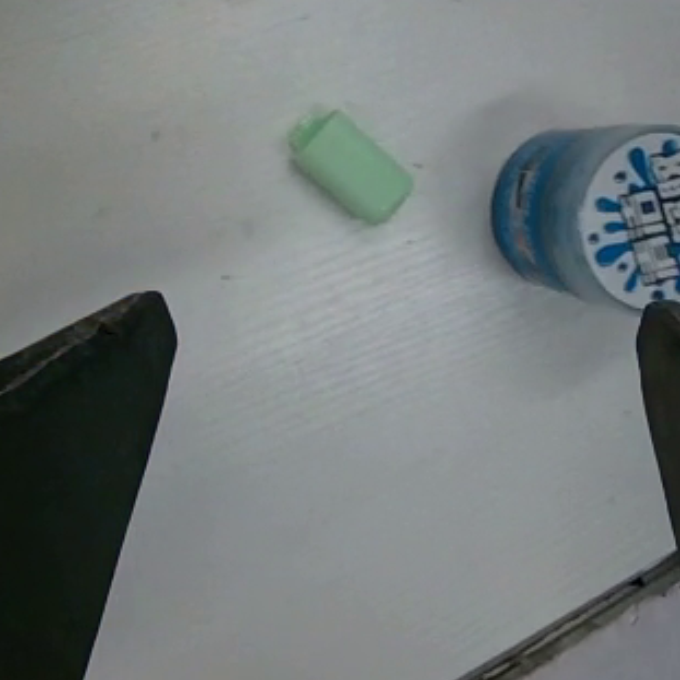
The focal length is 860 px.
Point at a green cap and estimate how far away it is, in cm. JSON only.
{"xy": [333, 151], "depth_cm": 29.6}
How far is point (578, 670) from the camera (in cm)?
36.5
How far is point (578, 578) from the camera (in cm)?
36.1
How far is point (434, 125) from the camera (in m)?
0.33
